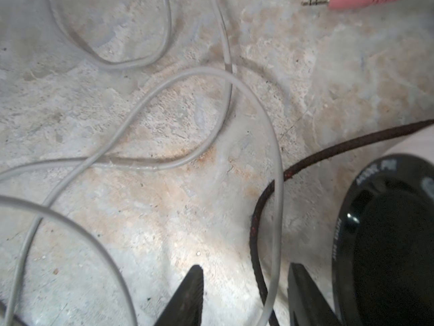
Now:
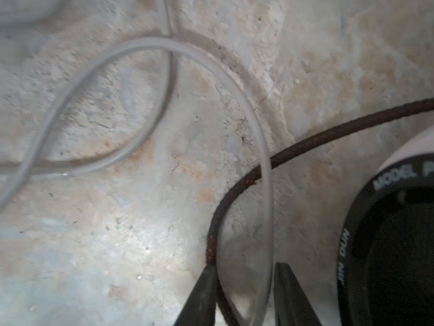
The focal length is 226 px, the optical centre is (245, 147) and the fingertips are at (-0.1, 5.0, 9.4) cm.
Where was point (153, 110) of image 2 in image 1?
[216, 126]
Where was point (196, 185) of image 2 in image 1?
[245, 183]
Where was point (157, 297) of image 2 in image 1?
[211, 271]
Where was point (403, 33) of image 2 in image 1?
[414, 68]
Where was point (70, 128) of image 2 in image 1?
[159, 138]
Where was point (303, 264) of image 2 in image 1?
[330, 254]
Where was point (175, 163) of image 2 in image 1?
[230, 166]
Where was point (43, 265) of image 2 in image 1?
[131, 237]
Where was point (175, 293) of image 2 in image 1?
[225, 269]
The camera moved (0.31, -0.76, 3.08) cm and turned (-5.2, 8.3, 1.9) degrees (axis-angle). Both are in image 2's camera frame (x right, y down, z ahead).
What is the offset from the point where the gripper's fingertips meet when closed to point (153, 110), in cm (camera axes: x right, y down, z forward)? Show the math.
Match in image 1: (216, 126)
Lens distortion: small
Without the rotation = (216, 126) rotated by (5.2, -8.3, -1.9) degrees = (180, 106)
Parallax in x = 180 - 153 = 27 px
Pixels from centre = 180 - 245 = -65 px
Depth = (focal length * move right - pixels from centre * move ahead) / parallax = (226 * 0.31 - (-65) * 3.08) / 27 = (70.06 - (-200.2)) / 27 = 270.26 / 27 = 10.0 cm
Right of the camera = (x - centre x) * depth / focal length = (153 - 245) * 10.0 / 226 = -4.1 cm
Down from the camera = (y - centre y) * depth / focal length = (110 - 147) * 10.0 / 226 = -1.6 cm
Offset = (right, down, depth) - fingertips = (-4.1, -1.6, 10.0) - (-0.1, 5.0, 9.4) = (-4.0, -6.6, 0.6) cm
Between the fingers? no
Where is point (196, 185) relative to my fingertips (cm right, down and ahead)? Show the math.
Match in image 1: (245, 183)
Lens distortion: small
Without the rotation = (245, 183) rotated by (5.2, -8.3, -1.9) degrees = (213, 163)
Parallax in y = 163 - 185 = -22 px
Pixels from centre = 163 - 147 = 16 px
Depth = (focal length * move down - pixels from centre * move ahead) / parallax = (226 * (-0.76) - 16 * 3.08) / (-22) = (-171.76 - 49.28) / (-22) = -221.04 / (-22) = 10.0 cm
Right of the camera ≈ -2.2 cm
Down from the camera ≈ 1.5 cm
Offset = (right, down, depth) - fingertips = (-2.2, 1.5, 10.0) - (-0.1, 5.0, 9.4) = (-2.1, -3.5, 0.6) cm
Between the fingers? no
